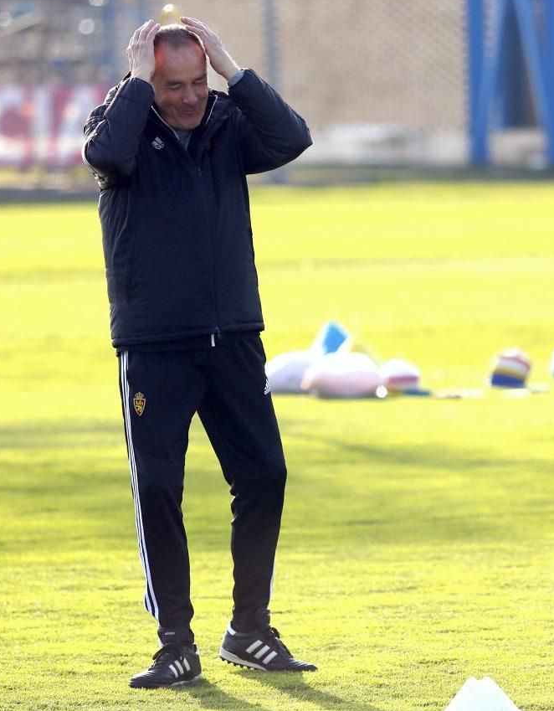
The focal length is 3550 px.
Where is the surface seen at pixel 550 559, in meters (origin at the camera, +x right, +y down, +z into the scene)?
(1.08, 0.80, 14.00)

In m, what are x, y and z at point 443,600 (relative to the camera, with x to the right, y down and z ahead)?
(0.59, 0.87, 12.61)

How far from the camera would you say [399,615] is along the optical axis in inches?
478

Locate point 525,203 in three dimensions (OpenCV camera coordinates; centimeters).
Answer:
(471, -287, 6724)

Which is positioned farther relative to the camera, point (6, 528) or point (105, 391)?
point (105, 391)

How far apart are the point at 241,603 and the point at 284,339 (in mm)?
19072

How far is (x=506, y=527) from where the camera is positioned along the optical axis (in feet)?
50.5

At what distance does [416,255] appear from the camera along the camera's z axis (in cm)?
4650

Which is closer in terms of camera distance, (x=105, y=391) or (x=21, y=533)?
(x=21, y=533)

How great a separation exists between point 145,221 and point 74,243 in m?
42.7

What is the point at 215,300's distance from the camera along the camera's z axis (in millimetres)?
10312

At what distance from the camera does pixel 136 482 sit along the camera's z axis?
1040 cm

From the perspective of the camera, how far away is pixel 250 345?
10.5m

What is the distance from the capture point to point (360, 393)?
2342 centimetres

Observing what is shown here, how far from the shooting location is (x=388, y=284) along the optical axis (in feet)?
129

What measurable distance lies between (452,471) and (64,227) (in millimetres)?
42082

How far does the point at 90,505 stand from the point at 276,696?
259 inches

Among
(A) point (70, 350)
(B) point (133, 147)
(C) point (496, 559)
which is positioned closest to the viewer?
(B) point (133, 147)

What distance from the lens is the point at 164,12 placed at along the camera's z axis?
10.7 metres

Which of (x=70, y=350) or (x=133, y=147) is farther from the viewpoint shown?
(x=70, y=350)

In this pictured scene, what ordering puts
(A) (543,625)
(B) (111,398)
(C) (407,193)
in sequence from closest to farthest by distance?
1. (A) (543,625)
2. (B) (111,398)
3. (C) (407,193)

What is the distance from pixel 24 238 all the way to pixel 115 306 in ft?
147

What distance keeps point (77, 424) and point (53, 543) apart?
22.4ft
